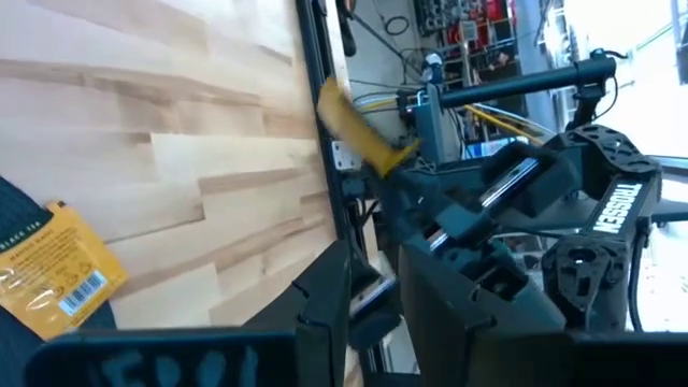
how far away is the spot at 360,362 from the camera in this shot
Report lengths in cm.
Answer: 62.9 centimeters.
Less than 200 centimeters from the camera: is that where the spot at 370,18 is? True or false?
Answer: False.
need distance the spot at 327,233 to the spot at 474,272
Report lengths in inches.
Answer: 14.8 inches.
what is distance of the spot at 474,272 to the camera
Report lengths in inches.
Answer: 9.0 inches.
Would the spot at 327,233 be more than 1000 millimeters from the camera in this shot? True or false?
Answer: False.
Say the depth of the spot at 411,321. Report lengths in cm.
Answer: 9.2 centimeters.
